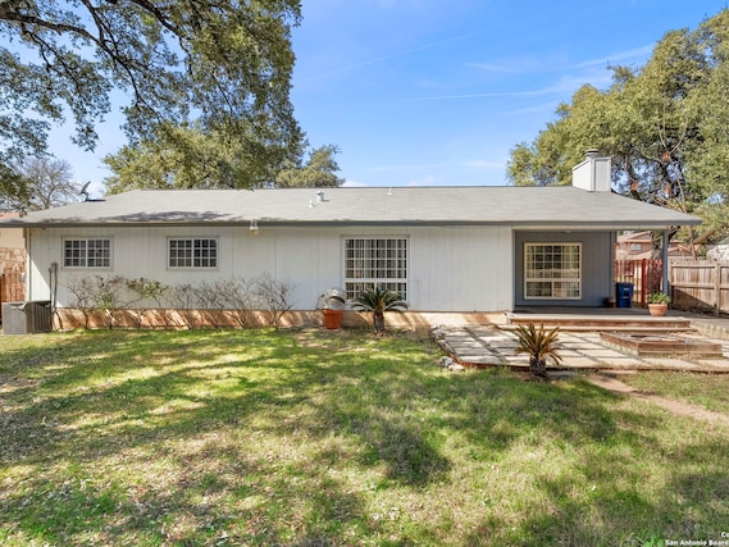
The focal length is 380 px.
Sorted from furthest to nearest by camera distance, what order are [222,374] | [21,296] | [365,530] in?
[21,296]
[222,374]
[365,530]

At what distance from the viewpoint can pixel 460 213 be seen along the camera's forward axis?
9427 millimetres

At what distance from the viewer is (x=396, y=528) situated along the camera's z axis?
7.97ft

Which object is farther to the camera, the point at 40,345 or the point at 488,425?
the point at 40,345

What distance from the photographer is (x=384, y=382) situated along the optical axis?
17.5 ft

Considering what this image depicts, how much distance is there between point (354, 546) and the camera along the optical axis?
229 cm

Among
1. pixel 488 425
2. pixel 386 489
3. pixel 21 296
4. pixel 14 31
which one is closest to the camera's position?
pixel 386 489

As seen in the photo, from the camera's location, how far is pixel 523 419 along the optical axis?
4024 millimetres

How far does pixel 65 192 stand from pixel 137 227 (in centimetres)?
3259

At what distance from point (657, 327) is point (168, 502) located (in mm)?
10116

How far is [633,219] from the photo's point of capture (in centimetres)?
854

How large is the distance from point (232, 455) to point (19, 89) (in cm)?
1171

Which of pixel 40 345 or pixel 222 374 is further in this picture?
pixel 40 345

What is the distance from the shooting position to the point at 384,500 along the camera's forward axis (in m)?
2.72

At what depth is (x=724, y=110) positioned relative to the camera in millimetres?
12913

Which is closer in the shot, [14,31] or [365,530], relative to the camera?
[365,530]

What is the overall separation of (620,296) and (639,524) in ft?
35.1

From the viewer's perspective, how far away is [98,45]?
31.9 ft

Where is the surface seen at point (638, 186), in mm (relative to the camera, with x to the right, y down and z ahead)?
(14523, -4607, 20058)

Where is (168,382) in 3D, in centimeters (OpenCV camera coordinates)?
(-284, 158, 550)

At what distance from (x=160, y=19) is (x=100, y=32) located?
2.01 m

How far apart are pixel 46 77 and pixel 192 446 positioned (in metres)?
11.4

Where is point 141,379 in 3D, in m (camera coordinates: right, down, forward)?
(-3.31, 1.58, 5.63)
